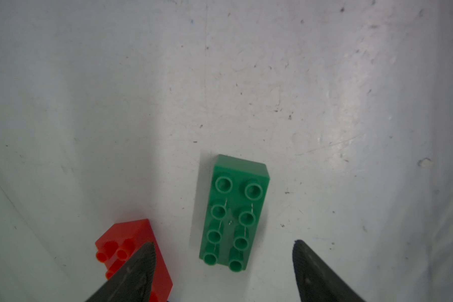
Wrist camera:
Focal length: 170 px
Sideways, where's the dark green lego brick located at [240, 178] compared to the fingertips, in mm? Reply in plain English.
To line the gripper up with the dark green lego brick located at [240, 178], it needs to move 11mm to the right.

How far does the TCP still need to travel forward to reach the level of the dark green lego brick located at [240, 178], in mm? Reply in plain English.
The along-axis distance from the fingertips to the dark green lego brick located at [240, 178] works out to 10mm.

